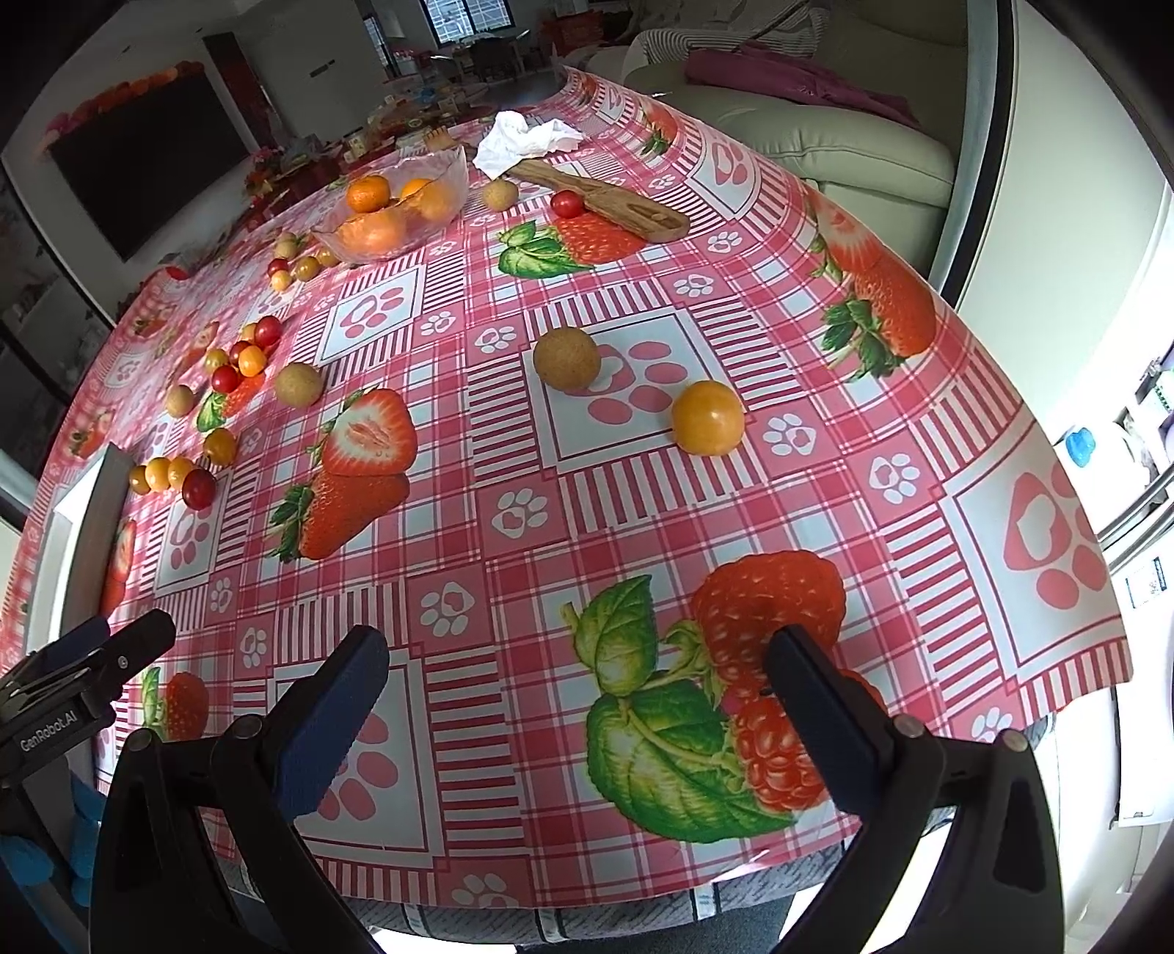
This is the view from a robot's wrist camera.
A grasp on the dull tan round fruit at (569, 359) requires a jaw opening of about 1.0 inches.
Between the long wooden utensil and the dull tan round fruit at (569, 359), the lens is nearest to the dull tan round fruit.
The camera is separated from the small orange fruit at (368, 194) by 10.4 inches.
